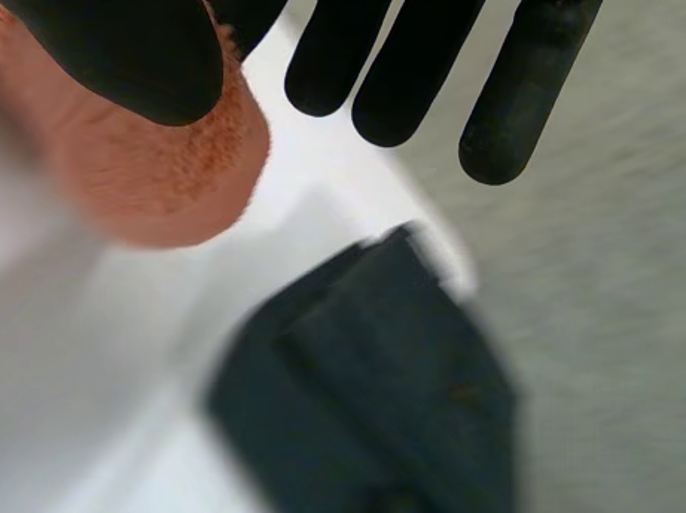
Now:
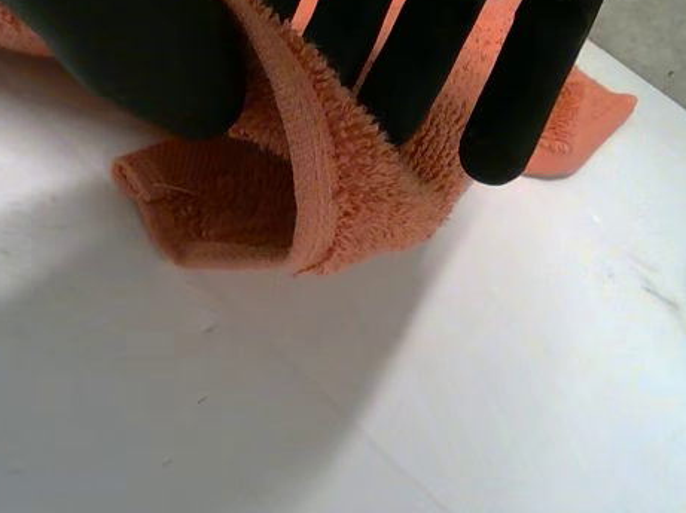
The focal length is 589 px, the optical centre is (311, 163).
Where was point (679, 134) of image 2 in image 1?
[330, 142]
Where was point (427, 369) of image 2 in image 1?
out of view
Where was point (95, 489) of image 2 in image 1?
out of view
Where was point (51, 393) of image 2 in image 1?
out of view
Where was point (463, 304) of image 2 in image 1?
out of view
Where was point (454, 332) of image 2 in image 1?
out of view
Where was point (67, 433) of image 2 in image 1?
out of view
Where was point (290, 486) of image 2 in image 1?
out of view
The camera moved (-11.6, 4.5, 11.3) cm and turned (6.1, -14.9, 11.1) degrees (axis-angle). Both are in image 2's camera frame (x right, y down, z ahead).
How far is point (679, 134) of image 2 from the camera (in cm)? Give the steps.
In image 1: (330, 142)
Lens distortion: small
Without the rotation = (330, 142) rotated by (-6.1, 14.9, -11.1) degrees = (489, 186)
Shift in x = 489 - 679 = -190 px
Pixels from centre = 489 - 311 = 178 px
Depth = (focal length * move right - pixels from centre * move ahead) / shift = (589 * (-11.6) - 178 * 11.3) / (-190) = (-6832.4 - 2011.4) / (-190) = -8843.8 / (-190) = 46.5 cm
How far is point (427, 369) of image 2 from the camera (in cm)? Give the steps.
In image 1: out of view, so can't triangulate
Depth ≈ 15.0 cm
